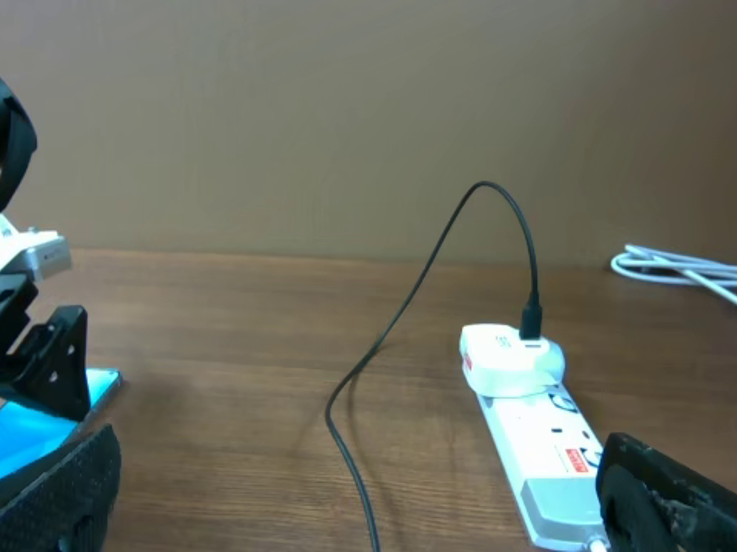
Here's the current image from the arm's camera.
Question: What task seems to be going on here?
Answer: A robot seems to be handling charging equipment or cables on a table.

Question: Which has the larger depth value, the point at [461, 120] or the point at [456, 525]? Answer in JSON.
Answer: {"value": "point at [461, 120]"}

Question: The point at [676, 132] and the point at [313, 512]: which is further from the camera? Answer in JSON.
Answer: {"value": "point at [676, 132]"}

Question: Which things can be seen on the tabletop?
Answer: A power strip, a white charger, a black cable, a coiled white cable, a bright blue flat object and parts of robot grippers

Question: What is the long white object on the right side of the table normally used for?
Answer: Supplying power to several devices

Question: please estimate depth for the white plug at [513, 356]
(Unit: centimeters) Answer in JSON.
Answer: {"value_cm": 35.8}

